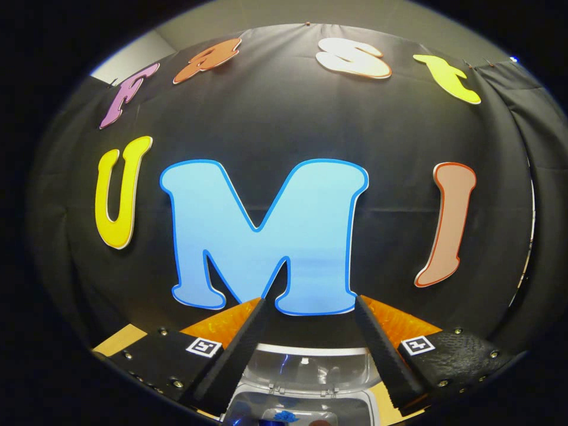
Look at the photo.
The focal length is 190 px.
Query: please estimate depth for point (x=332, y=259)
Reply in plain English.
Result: Roughly 26.3 cm.
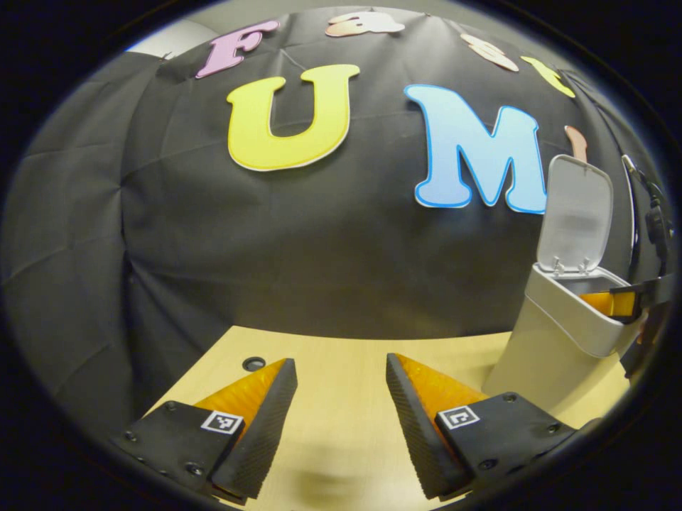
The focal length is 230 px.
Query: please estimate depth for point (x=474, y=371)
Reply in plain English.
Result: Roughly 40.4 cm.
